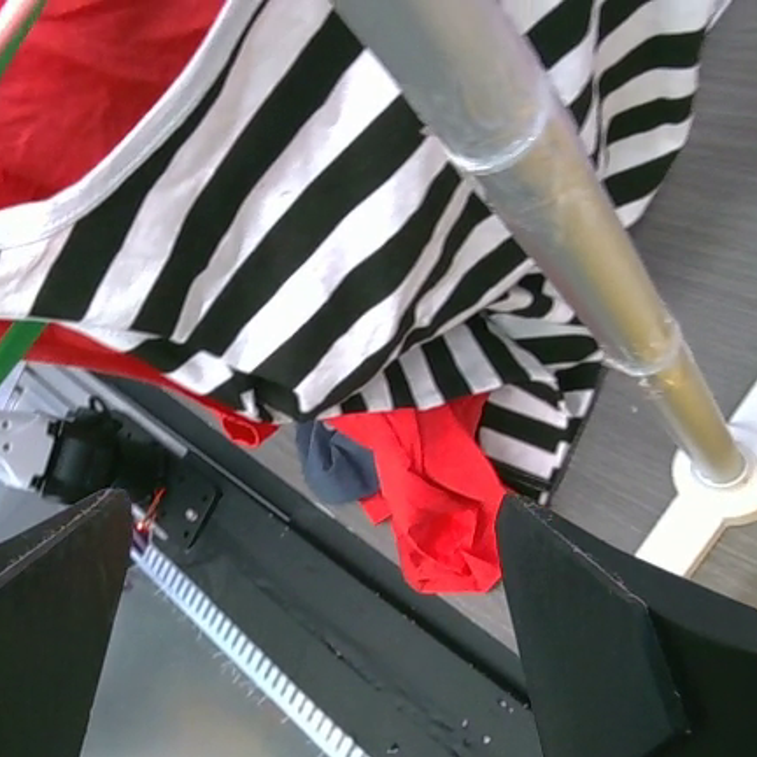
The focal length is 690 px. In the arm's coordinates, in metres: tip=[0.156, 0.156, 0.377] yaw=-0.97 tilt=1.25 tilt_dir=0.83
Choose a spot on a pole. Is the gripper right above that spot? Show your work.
Pole: at (466, 70)
Where the gripper would land: (639, 589)
Offset right in the picture ~ 0.056 m (measured in the arm's xy plane; from this camera angle, the point appears left of the landing spot)
Offset up in the picture ~ 0.056 m
Picture right, in the arm's axes = (cos(yaw), sin(yaw)) = (cos(-0.97), sin(-0.97)) = (0.565, -0.825)
Picture up, in the arm's axes = (-sin(yaw), cos(yaw)) = (0.825, 0.565)
Move = offset right * picture right + offset up * picture up = 0.056 * (0.565, -0.825) + 0.056 * (0.825, 0.565) = (0.078, -0.015) m
Target = tip + move = (0.156, 0.156) + (0.078, -0.015) = (0.234, 0.141) m
Length of the move = sqrt(0.078**2 + (-0.015)**2) = 0.079 m
Lined up (within 0.02 m)? 0.079 >= 0.02, so no
